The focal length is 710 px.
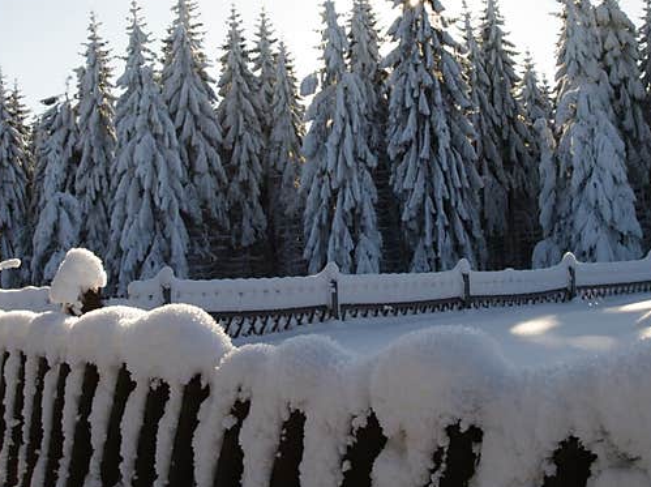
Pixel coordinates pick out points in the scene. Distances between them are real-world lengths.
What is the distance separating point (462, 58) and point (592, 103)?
6.10m

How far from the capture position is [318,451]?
200 centimetres

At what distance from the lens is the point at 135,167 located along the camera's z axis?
31.9 metres

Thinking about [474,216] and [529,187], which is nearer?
[474,216]

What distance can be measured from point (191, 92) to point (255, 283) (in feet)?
65.9

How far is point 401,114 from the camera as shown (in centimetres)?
3048

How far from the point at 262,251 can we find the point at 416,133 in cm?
1264

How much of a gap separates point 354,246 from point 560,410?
29.0 metres

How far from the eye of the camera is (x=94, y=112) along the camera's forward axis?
35.3 metres

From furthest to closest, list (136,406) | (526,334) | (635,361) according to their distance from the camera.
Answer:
(526,334), (136,406), (635,361)

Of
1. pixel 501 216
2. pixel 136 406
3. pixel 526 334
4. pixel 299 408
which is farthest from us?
pixel 501 216

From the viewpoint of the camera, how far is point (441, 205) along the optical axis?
96.4 feet

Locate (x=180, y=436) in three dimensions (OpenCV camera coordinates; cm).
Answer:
(-53, 71, 269)

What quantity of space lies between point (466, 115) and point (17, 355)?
99.6 feet

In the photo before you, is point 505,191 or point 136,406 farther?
point 505,191

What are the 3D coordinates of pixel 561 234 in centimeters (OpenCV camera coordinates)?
(1082, -44, 3228)

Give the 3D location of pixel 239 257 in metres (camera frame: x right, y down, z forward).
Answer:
(-4.60, 0.73, 38.53)

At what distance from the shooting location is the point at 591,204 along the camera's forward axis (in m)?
30.1

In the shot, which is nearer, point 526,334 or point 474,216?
point 526,334

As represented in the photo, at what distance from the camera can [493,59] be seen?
121ft

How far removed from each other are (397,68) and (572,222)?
10383 millimetres

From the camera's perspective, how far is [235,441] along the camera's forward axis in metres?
2.40

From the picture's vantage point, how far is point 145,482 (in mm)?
2949
